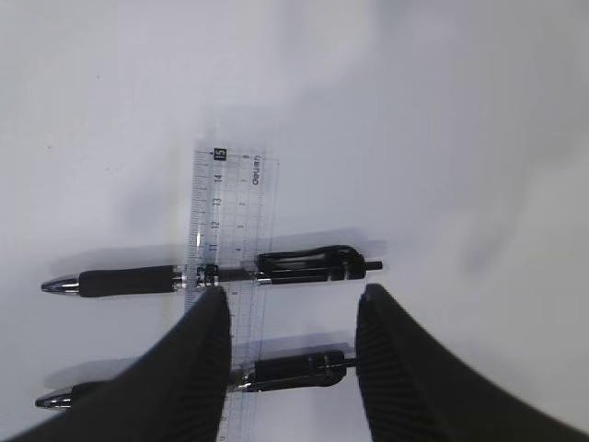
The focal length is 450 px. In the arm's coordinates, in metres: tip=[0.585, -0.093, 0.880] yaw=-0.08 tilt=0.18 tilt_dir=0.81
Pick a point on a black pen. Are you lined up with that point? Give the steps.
Black pen: pixel (294, 371)
Where the gripper would land: (266, 205)
Offset right in the image: about 0.011 m
Offset up in the image: about -0.075 m
Image right, in the arm's axes = (cos(yaw), sin(yaw)) = (cos(-0.08), sin(-0.08)) = (0.997, -0.080)
Image up, in the arm's axes = (-sin(yaw), cos(yaw)) = (0.080, 0.997)
Move = offset right * image right + offset up * image up = 0.011 * (0.997, -0.080) + (-0.075) * (0.080, 0.997) = (0.005, -0.076) m
New position = tip + move = (0.585, -0.093) + (0.005, -0.076) = (0.590, -0.169) m
Length of the move = sqrt(0.005^2 + (-0.076)^2) = 0.076 m
Lined up (within 0.02 m)? 0.076 >= 0.02, so no
